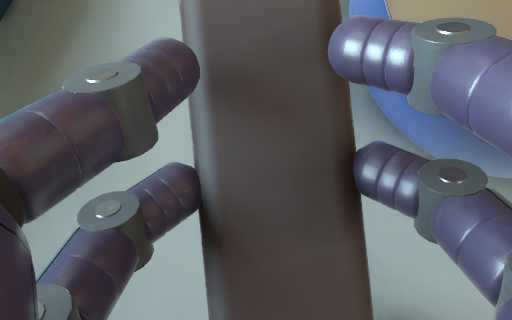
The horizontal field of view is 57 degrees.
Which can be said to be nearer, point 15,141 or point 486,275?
point 15,141

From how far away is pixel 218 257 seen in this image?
0.156 m

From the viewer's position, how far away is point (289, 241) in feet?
0.505

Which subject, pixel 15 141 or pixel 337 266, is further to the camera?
pixel 337 266

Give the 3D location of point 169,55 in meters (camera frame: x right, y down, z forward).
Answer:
(-0.024, -0.029, 0.130)

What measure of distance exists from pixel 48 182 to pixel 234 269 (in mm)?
76

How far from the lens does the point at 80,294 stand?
0.118 metres

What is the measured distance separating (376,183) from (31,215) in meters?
0.101

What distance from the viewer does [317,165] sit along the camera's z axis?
0.154 metres

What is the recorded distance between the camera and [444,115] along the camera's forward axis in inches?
4.51

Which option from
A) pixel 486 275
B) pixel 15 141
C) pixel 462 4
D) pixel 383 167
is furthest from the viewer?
pixel 462 4

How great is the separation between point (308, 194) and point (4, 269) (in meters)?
0.103

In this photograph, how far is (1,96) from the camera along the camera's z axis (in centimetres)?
29.2

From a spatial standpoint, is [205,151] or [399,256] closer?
[205,151]

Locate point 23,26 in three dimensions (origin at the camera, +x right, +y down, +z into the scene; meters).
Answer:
(-0.144, -0.083, 0.292)

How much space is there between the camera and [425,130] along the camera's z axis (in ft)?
0.783

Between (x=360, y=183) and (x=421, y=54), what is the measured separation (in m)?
0.054

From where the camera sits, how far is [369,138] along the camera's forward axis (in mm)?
280

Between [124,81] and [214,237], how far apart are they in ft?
0.218

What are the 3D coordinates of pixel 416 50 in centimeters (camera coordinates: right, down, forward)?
(3.9, -2.7, 11.6)

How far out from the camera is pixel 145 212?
5.75 inches

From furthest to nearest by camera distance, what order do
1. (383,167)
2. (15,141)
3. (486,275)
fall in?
(383,167) → (486,275) → (15,141)
